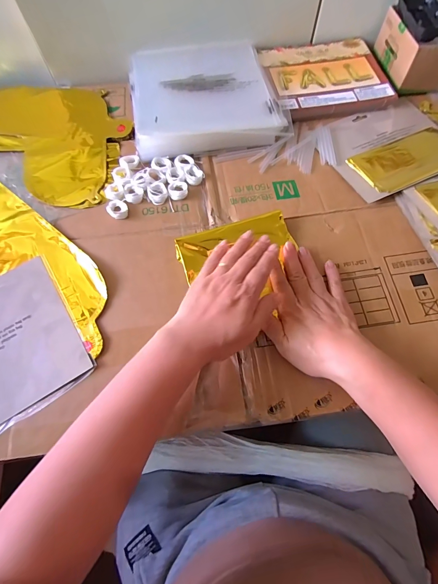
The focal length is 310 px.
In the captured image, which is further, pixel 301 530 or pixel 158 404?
pixel 301 530

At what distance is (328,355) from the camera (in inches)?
11.99

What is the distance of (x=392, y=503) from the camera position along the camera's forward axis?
0.433 metres

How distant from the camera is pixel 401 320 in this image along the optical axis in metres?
0.365

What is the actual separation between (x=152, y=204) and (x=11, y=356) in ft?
0.839

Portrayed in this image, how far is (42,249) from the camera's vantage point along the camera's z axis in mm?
398

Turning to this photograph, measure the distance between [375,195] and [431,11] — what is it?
329 mm

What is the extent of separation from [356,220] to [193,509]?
0.439 metres

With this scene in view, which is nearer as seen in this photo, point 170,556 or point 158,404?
point 158,404

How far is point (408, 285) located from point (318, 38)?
1.587 ft

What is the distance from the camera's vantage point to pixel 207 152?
1.550ft

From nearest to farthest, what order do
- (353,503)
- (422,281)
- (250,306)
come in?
(250,306) → (422,281) → (353,503)

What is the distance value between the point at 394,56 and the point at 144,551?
81.6 centimetres

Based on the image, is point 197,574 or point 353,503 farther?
point 353,503

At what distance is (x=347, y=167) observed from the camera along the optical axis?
44.5 centimetres

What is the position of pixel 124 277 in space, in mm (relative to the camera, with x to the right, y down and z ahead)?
(-117, -17, 380)

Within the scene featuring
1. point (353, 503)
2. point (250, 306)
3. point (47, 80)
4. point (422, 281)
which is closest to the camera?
point (250, 306)

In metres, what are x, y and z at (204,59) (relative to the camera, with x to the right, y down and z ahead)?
(-0.025, -0.398, 0.528)

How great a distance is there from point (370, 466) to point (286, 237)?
1.166 feet

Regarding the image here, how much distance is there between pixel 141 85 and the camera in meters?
0.506

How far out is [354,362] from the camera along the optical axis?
0.963ft

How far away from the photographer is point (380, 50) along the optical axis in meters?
0.544

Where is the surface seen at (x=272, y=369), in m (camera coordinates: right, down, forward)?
(0.060, 0.087, 0.349)
